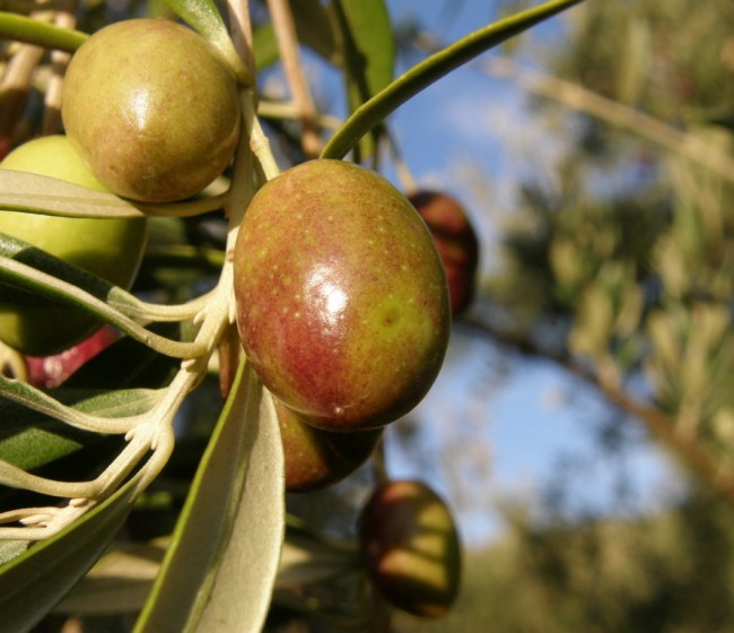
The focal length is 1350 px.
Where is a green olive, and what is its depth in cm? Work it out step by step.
Pixel: (151, 109)
Endpoints: (99, 29), (201, 188)
Apparent span = sqrt((201 - 99)^2 + (188 - 29)^2) = 189 px
Physical span: about 1.8 cm
Depth = focal length * physical span / apparent span = 1350 * 1.8 / 189 = 12.9 cm
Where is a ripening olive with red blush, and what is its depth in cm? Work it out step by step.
Pixel: (340, 295)
Endpoints: (308, 162), (372, 426)
Apparent span = sqrt((372 - 308)^2 + (426 - 162)^2) = 272 px
Physical span: about 2.4 cm
Depth = focal length * physical span / apparent span = 1350 * 2.4 / 272 = 11.9 cm
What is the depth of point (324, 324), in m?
0.117
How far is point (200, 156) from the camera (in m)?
0.129
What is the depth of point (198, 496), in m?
0.115
